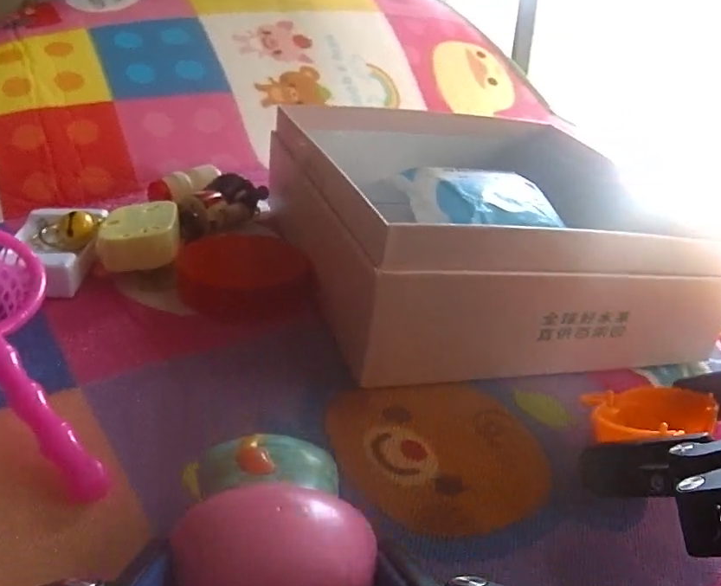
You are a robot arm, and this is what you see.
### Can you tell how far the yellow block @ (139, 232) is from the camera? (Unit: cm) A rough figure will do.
30

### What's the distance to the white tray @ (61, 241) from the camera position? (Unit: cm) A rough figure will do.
32

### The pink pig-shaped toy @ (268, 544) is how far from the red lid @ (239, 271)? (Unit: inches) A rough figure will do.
8

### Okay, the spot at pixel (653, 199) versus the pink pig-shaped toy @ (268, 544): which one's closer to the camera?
pink pig-shaped toy @ (268, 544)

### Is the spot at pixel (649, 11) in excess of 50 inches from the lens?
yes

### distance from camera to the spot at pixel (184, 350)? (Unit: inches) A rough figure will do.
10

